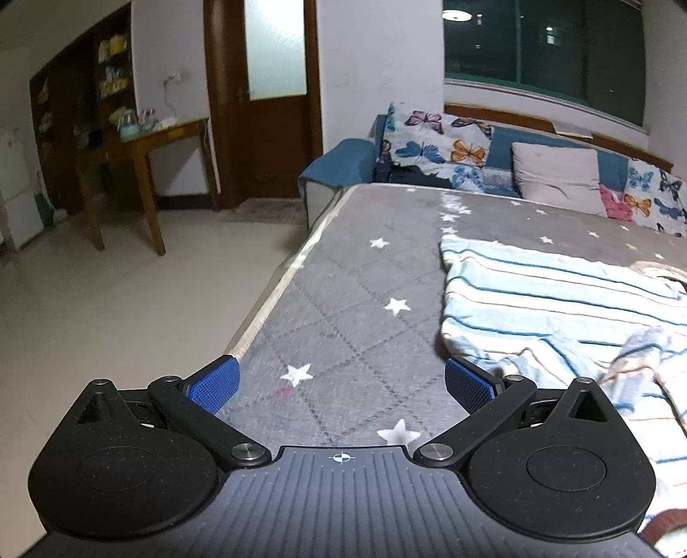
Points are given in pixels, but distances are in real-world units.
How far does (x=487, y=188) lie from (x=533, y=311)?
5.257 ft

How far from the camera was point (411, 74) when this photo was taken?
5.401 ft

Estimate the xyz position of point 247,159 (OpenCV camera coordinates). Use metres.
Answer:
(-0.785, -1.015, 2.426)

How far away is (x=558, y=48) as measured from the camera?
5.554ft

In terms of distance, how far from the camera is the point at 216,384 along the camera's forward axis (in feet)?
0.375

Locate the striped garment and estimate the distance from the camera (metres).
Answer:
[558, 300], 0.283 metres

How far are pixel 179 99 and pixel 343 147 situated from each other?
61.64 inches

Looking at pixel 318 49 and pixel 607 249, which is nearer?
pixel 607 249

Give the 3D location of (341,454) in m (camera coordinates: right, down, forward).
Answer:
(0.000, 0.037, 0.062)

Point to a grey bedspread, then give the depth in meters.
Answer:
[344,274], 0.341 meters

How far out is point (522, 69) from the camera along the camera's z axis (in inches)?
75.21

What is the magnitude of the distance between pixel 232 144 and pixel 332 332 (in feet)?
7.993

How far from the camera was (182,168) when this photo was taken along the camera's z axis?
2328 millimetres

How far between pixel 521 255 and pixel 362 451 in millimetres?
346

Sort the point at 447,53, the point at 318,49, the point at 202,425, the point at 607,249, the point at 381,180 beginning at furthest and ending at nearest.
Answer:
the point at 447,53 > the point at 318,49 > the point at 381,180 > the point at 607,249 > the point at 202,425

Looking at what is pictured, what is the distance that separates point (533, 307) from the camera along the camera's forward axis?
0.277 metres

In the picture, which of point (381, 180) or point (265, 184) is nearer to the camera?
point (381, 180)

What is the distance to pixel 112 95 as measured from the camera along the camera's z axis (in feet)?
6.985

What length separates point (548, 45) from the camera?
171.2cm
